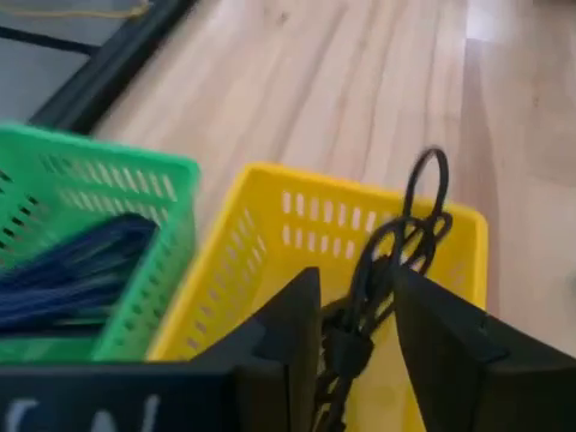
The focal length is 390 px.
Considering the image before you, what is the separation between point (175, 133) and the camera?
27.9 cm

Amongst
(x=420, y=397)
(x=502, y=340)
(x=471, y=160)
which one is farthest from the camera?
(x=471, y=160)

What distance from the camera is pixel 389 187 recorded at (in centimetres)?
24.5

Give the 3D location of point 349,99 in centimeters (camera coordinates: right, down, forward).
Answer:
(4.7, -8.9, 29.3)

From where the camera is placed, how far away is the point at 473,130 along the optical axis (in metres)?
0.270

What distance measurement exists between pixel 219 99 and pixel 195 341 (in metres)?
0.196

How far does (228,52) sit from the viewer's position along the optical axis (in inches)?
12.95

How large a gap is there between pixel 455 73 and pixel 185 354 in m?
0.288

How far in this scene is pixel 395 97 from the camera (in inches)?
11.48

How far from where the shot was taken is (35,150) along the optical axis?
0.687 ft

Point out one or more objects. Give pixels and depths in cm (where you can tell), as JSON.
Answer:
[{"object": "bundled black USB cable", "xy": [400, 259]}, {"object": "yellow slotted plastic basket", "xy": [297, 228], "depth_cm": 20.3}]

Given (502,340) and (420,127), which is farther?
(420,127)

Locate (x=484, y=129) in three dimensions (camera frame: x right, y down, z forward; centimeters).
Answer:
(14.3, -6.3, 27.0)

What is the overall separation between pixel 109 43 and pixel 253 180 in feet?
0.691

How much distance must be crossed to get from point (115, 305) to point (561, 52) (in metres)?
0.389

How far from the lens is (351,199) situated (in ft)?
0.584

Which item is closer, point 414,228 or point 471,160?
point 414,228

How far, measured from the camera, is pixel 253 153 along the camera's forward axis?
26.7 cm
